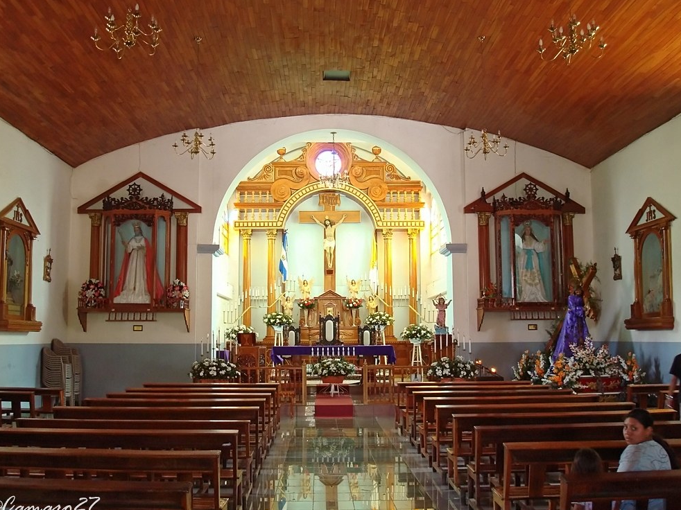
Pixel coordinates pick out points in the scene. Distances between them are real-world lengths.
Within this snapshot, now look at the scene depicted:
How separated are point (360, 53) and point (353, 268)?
11541mm

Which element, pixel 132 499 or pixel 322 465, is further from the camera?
pixel 322 465

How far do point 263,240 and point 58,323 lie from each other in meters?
9.12

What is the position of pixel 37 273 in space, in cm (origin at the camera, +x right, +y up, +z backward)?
(-526, -32, -1194)

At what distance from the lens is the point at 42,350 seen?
39.2ft

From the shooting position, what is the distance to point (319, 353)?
1447 centimetres

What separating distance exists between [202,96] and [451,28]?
477 centimetres

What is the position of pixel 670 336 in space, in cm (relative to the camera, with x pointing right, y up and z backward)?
(509, -126, -1059)

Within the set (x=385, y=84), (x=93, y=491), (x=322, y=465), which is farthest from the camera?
(x=385, y=84)

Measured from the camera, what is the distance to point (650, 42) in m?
8.61

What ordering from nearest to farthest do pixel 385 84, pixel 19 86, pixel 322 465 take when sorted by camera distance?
pixel 322 465
pixel 19 86
pixel 385 84

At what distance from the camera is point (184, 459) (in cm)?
406

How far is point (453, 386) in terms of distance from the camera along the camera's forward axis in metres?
9.13

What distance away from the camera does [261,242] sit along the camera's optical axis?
69.7 feet

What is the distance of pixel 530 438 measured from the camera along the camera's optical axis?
5.08m

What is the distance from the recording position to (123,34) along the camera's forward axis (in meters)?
9.19

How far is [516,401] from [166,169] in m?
8.90

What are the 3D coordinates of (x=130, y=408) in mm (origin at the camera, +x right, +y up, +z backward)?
(-2011, -1467, -6564)

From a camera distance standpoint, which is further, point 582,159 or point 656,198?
point 582,159

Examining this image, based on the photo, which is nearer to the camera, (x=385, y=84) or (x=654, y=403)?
(x=654, y=403)

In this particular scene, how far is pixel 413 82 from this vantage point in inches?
468

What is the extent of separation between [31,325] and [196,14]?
19.1ft

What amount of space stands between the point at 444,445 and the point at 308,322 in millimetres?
12055
